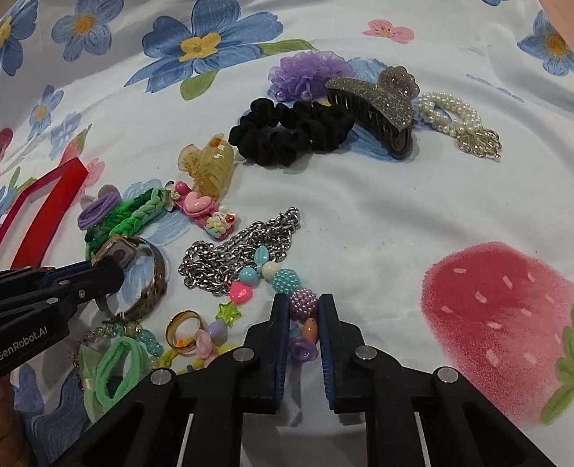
[request] Which is closer to the camera if you compare point 203,83 and point 531,271?
[reply] Point 531,271
[request] For this image, determine the depth of point 508,72. Measure in cm.
[reply] Roughly 22.9 cm
[request] Given 41 cm, is point 95,158 nearer the camera than that? Answer yes or no.
[reply] Yes
